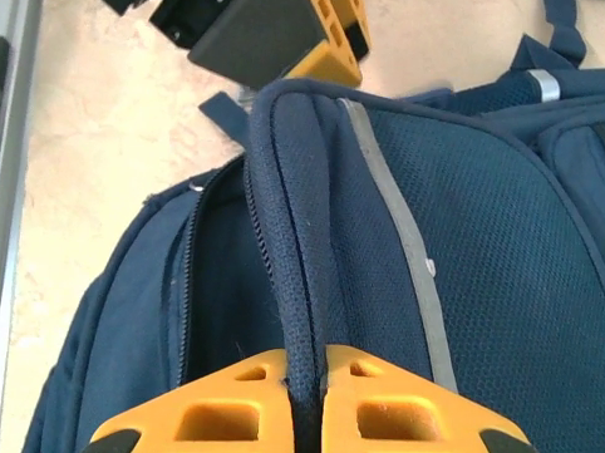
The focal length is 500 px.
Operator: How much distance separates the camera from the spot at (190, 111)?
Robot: 16 in.
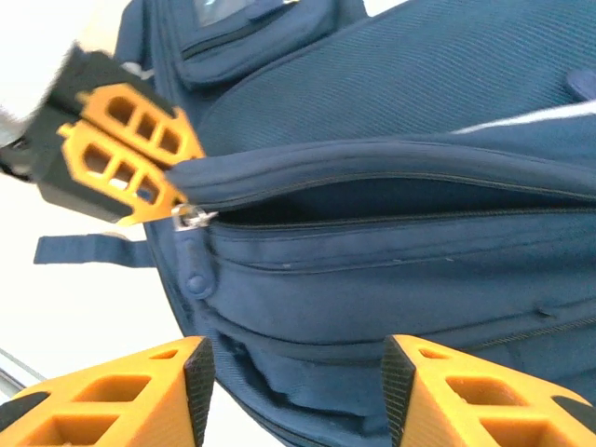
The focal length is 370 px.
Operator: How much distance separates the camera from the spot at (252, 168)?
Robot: 5 in.
